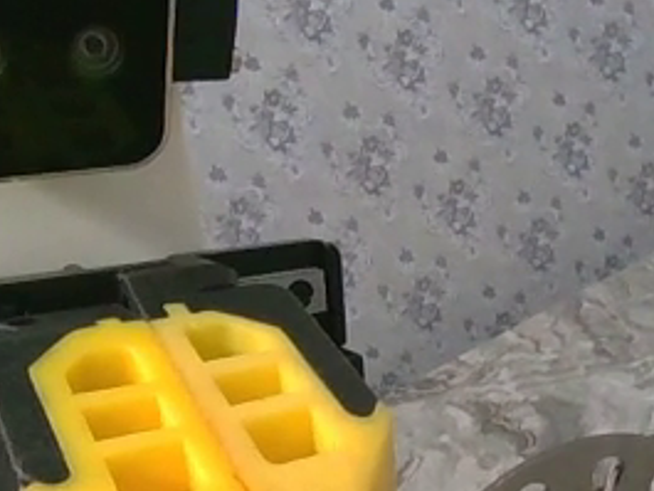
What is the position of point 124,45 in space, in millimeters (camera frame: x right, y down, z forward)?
(-33, -32, 160)

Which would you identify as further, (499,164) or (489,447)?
(499,164)

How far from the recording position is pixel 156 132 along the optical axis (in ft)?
0.56

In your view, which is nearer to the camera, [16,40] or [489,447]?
[16,40]

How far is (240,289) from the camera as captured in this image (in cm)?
16.3

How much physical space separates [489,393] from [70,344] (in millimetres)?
595

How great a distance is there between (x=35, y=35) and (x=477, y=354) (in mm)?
651

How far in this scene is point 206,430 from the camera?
0.13m

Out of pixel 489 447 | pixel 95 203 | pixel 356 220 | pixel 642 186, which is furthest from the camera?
pixel 642 186

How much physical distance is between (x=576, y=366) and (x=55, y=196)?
58.1cm

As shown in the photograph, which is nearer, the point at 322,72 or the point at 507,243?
the point at 322,72

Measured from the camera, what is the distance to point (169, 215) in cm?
18.0

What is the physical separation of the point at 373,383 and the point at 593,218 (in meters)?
0.25

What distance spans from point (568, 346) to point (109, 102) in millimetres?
611

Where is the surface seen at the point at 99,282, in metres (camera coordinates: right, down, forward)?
(-0.039, 0.007, 0.168)

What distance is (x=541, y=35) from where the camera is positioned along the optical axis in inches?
31.65

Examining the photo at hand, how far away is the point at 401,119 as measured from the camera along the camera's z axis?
78.1 centimetres

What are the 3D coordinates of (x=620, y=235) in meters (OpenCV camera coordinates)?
(0.266, -0.009, 0.867)

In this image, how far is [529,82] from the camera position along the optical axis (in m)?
0.81

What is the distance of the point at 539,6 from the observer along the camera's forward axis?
79.7 centimetres

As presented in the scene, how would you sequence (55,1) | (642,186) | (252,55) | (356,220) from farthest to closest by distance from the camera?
1. (642,186)
2. (356,220)
3. (252,55)
4. (55,1)

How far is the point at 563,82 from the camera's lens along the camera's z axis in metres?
0.82

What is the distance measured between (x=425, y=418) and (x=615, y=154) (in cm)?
30.9
